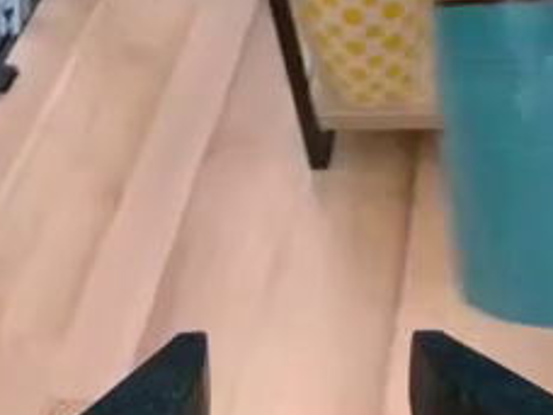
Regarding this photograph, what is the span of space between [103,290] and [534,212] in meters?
0.269

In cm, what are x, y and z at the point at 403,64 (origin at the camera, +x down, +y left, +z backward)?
(-7.5, -6.6, -42.0)

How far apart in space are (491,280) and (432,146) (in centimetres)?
19.2

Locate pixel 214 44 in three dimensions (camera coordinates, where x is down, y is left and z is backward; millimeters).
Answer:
(-120, 46, -587)

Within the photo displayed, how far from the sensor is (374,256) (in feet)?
1.466

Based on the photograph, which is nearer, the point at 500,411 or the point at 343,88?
the point at 500,411

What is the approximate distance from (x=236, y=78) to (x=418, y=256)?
0.197 meters

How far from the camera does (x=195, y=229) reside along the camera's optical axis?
48.2 centimetres

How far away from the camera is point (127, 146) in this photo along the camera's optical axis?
0.537 m

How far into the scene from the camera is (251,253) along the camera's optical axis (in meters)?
0.462

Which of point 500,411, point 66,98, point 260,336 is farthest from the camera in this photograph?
point 66,98

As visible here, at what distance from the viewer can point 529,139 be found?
27.2 centimetres

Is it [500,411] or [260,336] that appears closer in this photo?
[500,411]

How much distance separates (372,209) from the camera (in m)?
0.467

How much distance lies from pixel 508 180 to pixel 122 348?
0.245 metres

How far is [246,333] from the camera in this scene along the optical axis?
1.410 feet

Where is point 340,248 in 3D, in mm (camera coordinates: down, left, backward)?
(24, -36, -453)

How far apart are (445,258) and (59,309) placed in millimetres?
225

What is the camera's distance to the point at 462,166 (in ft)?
0.965

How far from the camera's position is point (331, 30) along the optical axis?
1.321 feet

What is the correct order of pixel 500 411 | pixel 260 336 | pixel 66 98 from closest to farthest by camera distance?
pixel 500 411
pixel 260 336
pixel 66 98

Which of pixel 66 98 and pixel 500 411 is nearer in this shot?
pixel 500 411

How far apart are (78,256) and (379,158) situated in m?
0.195
